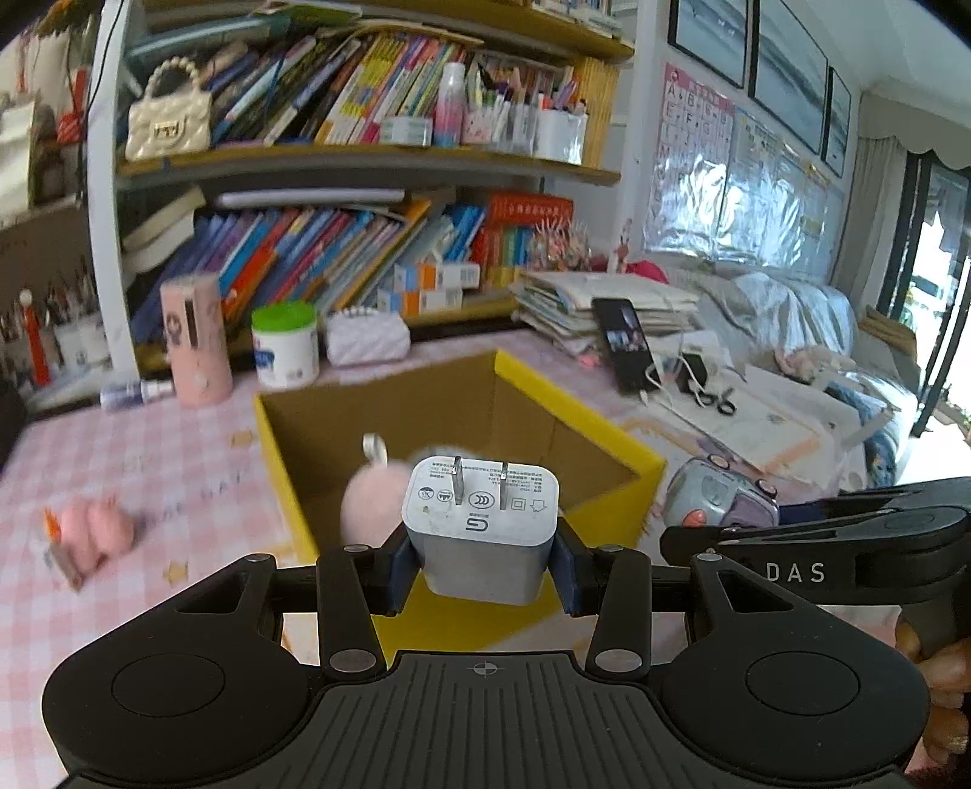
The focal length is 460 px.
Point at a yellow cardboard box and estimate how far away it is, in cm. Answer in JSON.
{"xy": [607, 428], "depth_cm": 34.4}
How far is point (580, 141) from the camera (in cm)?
74.1
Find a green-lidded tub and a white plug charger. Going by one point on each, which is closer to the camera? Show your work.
Green-lidded tub: at (286, 346), depth ~ 54.4 cm
White plug charger: at (483, 528), depth ~ 11.5 cm
Compare the depths: 11.5 < 54.4
Answer: white plug charger
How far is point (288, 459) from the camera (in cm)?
36.8
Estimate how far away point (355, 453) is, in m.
0.41
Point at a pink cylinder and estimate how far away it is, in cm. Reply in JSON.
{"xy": [198, 340], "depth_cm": 47.6}
